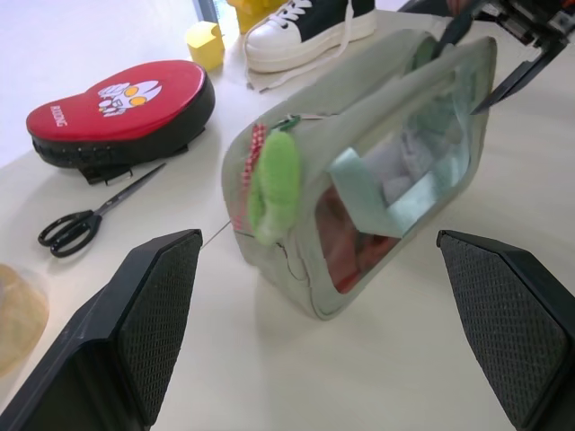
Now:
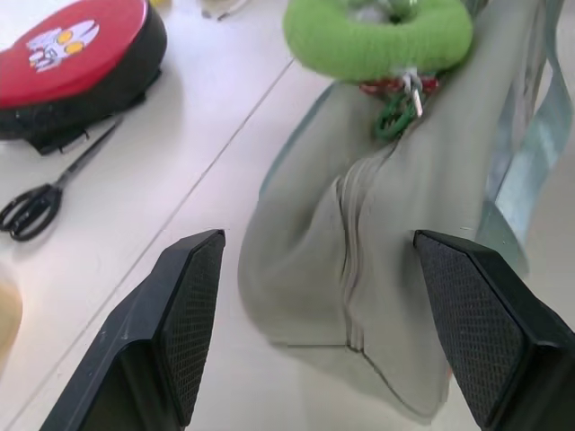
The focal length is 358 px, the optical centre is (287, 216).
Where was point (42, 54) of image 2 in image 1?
[110, 102]
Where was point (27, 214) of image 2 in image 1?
[67, 234]
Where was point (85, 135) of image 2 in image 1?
[130, 173]
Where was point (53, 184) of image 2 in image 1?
[95, 211]
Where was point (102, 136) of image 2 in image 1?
[144, 176]
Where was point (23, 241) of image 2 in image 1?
[60, 257]
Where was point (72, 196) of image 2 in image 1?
[110, 223]
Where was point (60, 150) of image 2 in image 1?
[106, 183]
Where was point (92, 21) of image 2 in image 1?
[156, 82]
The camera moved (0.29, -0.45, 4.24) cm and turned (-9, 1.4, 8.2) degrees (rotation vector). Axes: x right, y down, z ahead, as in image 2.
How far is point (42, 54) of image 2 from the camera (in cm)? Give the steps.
Same point in image 1: (110, 102)
Lens distortion: small
With the camera's turn undone = (110, 102) rotated by (9, -1.4, -8.2) degrees = (68, 64)
Parallax in x = 68 - 42 = 26 px
Pixels from centre = 68 - 287 = -219 px
Depth = (focal length · move right - pixels from centre · move ahead) / parallax = (358 · 0.29 - (-219) · 4.24) / 26 = (103.82 - (-928.56)) / 26 = 1032.38 / 26 = 39.7 cm
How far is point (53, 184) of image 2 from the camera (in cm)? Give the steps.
Same point in image 1: (95, 211)
Lens distortion: small
With the camera's turn undone = (95, 211) rotated by (9, -1.4, -8.2) degrees = (79, 183)
Parallax in x = 79 - 53 = 26 px
Pixels from centre = 79 - 287 = -208 px
Depth = (focal length · move right - pixels from centre · move ahead) / parallax = (358 · 0.29 - (-208) · 4.24) / 26 = (103.82 - (-881.92)) / 26 = 985.74 / 26 = 37.9 cm
